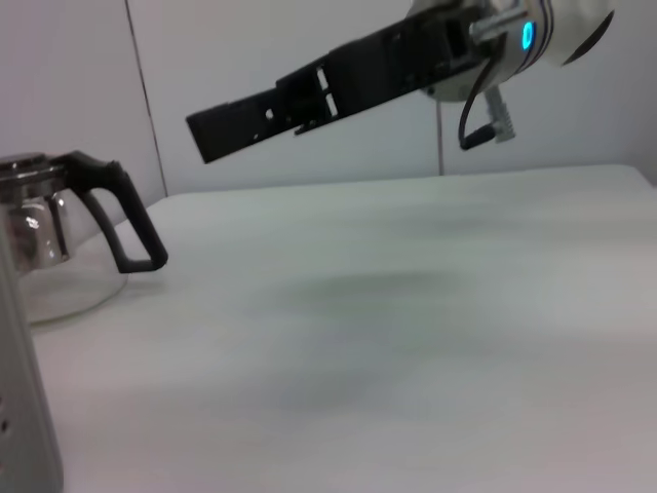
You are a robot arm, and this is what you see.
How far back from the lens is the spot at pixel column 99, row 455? Approximately 312 mm.
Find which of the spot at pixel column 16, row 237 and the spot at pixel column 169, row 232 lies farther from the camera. The spot at pixel column 169, row 232.
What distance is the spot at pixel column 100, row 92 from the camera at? Approximately 748 mm.
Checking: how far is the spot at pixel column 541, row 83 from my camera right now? Approximately 746 mm.
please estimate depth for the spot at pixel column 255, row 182 Approximately 859 mm.
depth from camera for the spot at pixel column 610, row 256 Approximately 475 mm.
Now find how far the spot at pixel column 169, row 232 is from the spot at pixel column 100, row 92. Approximately 203 mm.
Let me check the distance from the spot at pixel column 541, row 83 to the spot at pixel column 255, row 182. Approximately 383 mm.
